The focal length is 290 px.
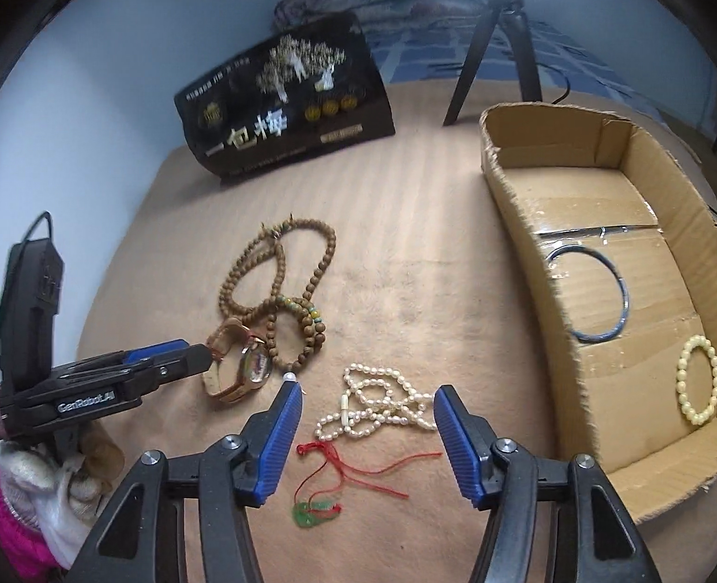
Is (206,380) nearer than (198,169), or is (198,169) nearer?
(206,380)

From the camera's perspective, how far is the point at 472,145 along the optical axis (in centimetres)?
24.1

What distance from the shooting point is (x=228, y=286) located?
0.781 feet

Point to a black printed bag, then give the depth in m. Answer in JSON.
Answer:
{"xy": [287, 104], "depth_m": 0.251}

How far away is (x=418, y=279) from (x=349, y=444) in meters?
0.11

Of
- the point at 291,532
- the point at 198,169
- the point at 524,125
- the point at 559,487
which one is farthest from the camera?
the point at 198,169

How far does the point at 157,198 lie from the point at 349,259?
0.46m

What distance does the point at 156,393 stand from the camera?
21.6 cm

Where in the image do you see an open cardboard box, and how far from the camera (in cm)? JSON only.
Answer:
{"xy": [516, 174], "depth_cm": 20.0}

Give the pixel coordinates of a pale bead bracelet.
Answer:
(698, 385)

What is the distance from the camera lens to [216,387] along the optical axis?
0.620ft

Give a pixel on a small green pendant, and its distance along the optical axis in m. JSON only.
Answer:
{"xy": [315, 511], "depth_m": 0.135}

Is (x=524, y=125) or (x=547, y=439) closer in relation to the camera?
(x=547, y=439)

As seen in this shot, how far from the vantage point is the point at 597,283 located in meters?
0.14

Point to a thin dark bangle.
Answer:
(590, 296)

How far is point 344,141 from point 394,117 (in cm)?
7.4

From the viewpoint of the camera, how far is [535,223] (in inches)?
6.79

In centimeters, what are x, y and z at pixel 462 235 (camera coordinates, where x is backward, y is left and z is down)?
(-19.4, -7.4, -4.1)

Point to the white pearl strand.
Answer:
(376, 403)

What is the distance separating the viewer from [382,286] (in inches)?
7.63

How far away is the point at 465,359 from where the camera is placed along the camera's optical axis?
0.15m

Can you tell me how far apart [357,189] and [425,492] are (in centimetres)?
23.9

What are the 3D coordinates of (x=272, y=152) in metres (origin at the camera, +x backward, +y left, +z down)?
(-0.292, 0.098, -0.161)
